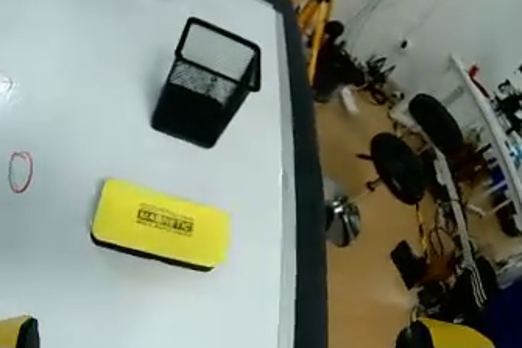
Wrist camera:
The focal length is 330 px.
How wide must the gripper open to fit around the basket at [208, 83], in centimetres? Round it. Approximately 7 cm.
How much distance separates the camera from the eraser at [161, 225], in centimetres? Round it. Approximately 25 cm.
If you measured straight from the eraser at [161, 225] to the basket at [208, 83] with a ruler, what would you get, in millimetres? Approximately 124 mm.
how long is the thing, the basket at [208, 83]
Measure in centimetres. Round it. Approximately 12 cm.
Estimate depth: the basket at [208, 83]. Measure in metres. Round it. Approximately 0.27 m.
